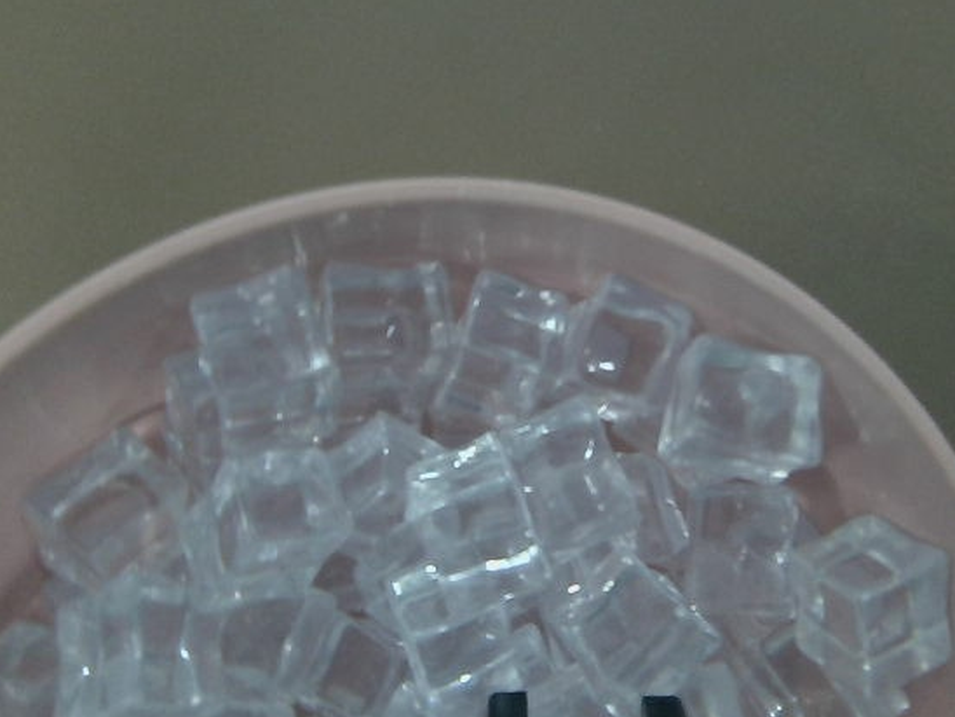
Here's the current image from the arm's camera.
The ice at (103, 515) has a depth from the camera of 15.4 cm.
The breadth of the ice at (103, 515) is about 2.9 cm.
